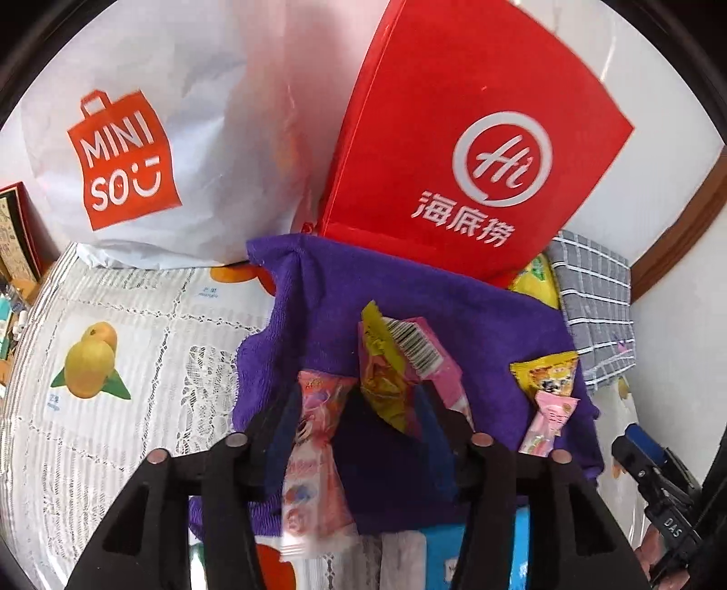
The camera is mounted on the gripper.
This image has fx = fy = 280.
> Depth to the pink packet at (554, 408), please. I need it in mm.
about 194 mm
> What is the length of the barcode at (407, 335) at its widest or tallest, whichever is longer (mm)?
about 32 mm
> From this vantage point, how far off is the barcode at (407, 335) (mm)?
about 142 mm
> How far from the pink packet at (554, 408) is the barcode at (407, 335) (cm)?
about 17 cm
